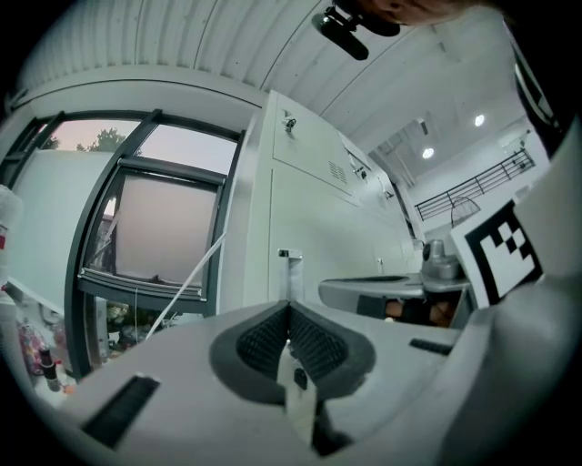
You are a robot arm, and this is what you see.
How far is the spot at pixel <392, 131> beyond the spot at pixel <222, 192> as seen from the camera? In millimeters, please. No need to be exact. Format: JSON
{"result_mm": 231}

How far is the spot at pixel <396, 177> beyond the spot at pixel <364, 209> as seen from the camera? In millimeters, please. No need to be exact. Format: JSON
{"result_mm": 4231}

How far is the spot at pixel <307, 118> beyond the spot at pixel <306, 248> as seen from the camera? In millimeters, please. No need to be exact. Format: JSON
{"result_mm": 206}

At what distance from the camera does the spot at pixel <237, 149> appear? In millimeters, please. No need to be exact. Format: JSON
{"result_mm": 1079}

Measure the spot at pixel <392, 131> to the spot at pixel <222, 192>, straight line. In millimeters, please. No need to be exact. Format: JSON
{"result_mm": 1862}

